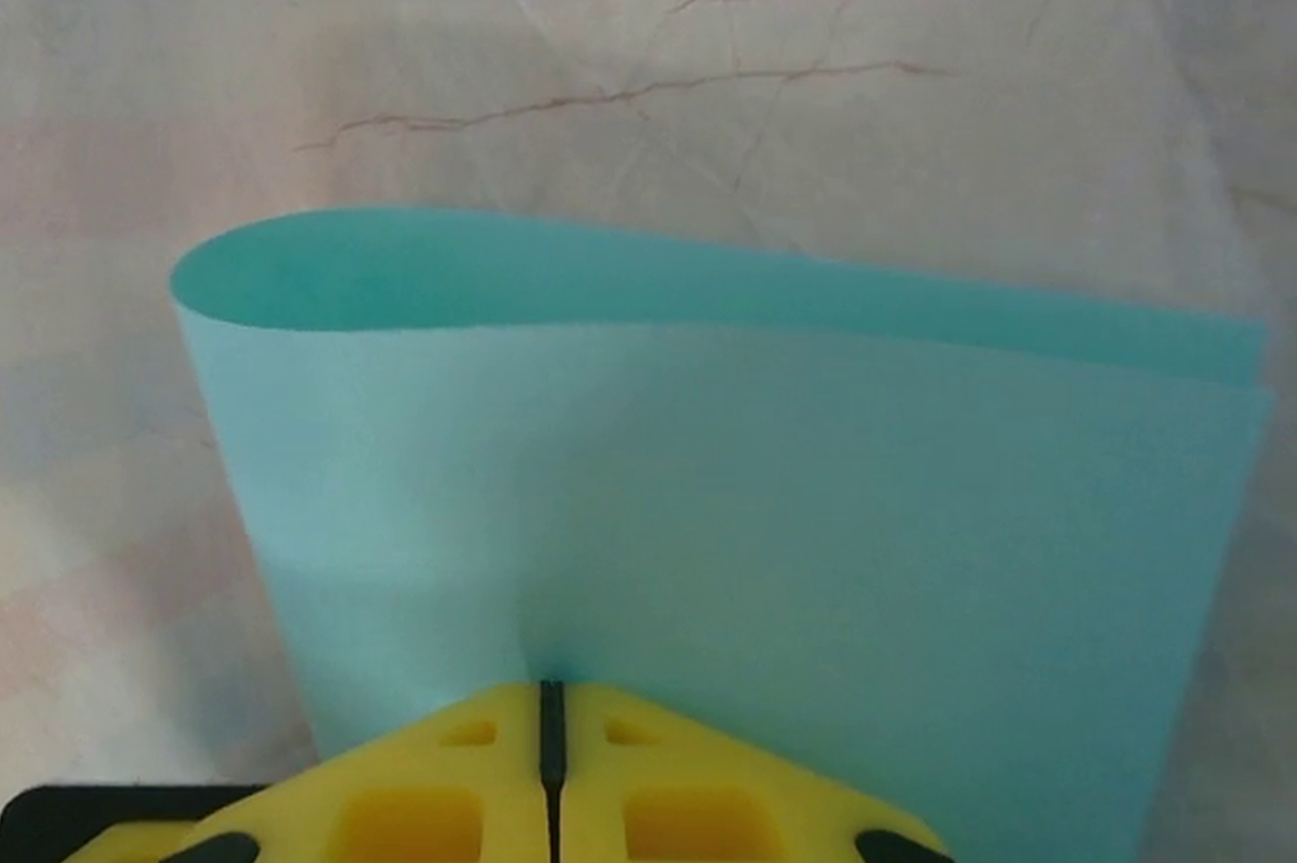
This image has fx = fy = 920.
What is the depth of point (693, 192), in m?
0.078
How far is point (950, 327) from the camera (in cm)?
6.4
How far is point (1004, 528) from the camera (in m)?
0.063
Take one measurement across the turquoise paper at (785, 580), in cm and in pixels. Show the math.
True size ~ 9.1 cm
Edge pixels: (240, 502), (1198, 640)
Size in pixels = sqrt((1198 - 240)**2 + (640 - 502)**2) = 968 px
